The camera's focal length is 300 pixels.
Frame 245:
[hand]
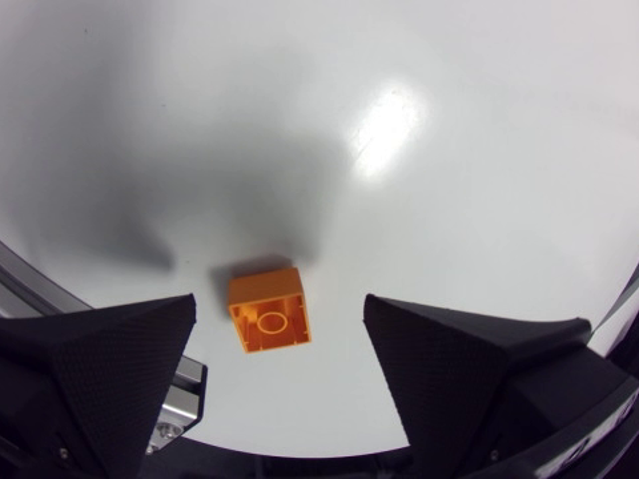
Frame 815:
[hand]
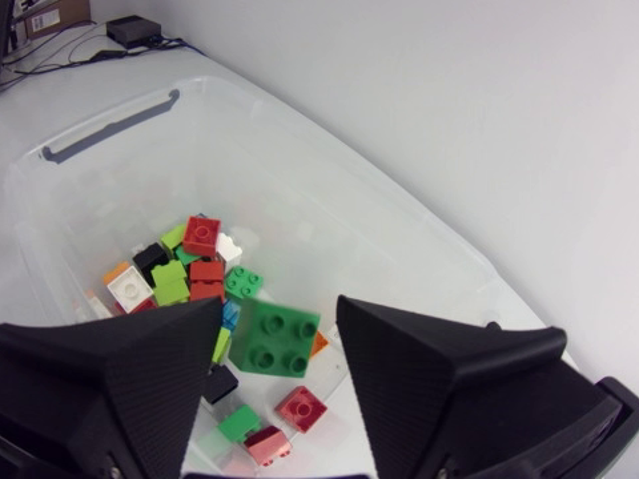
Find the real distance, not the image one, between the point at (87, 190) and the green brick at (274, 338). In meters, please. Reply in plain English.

The estimated distance from the green brick at (274, 338) to the point at (87, 190) is 0.187 meters.

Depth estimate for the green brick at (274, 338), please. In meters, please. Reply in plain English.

Relative to the camera, the green brick at (274, 338) sits at a depth of 0.131 meters.

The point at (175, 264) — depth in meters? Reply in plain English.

Measured from the camera, the point at (175, 264) is 0.263 meters away.

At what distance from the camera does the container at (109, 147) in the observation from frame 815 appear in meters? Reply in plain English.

In camera coordinates, the container at (109, 147) in the observation from frame 815 has a depth of 0.181 meters.

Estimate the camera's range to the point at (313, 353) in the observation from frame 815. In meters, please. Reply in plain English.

The image puts the point at (313, 353) in the observation from frame 815 at a depth of 0.260 meters.

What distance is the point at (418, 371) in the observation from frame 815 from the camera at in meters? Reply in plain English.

Along the camera's viewing axis, the point at (418, 371) in the observation from frame 815 is 0.057 meters out.

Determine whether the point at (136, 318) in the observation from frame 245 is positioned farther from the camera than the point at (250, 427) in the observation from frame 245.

No

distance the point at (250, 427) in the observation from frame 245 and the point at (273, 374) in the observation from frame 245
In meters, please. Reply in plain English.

Going straight from the point at (250, 427) in the observation from frame 245 to the point at (273, 374) in the observation from frame 245 covers 0.062 meters.

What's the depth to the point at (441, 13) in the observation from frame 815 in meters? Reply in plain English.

The z-distance from the camera to the point at (441, 13) in the observation from frame 815 is 0.291 meters.

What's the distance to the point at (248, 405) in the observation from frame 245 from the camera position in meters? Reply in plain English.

The z-distance from the camera to the point at (248, 405) in the observation from frame 245 is 0.172 meters.

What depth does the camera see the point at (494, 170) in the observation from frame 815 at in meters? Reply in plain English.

The distance from the camera to the point at (494, 170) in the observation from frame 815 is 0.370 meters.

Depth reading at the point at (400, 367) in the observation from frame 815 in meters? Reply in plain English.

The point at (400, 367) in the observation from frame 815 is at a depth of 0.064 meters.

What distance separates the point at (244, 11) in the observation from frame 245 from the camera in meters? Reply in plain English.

The distance from the camera to the point at (244, 11) in the observation from frame 245 is 0.096 meters.

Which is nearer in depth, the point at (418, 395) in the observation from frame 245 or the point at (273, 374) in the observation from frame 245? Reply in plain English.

The nearer to the camera, of the point at (418, 395) in the observation from frame 245 and the point at (273, 374) in the observation from frame 245, is the point at (418, 395) in the observation from frame 245.

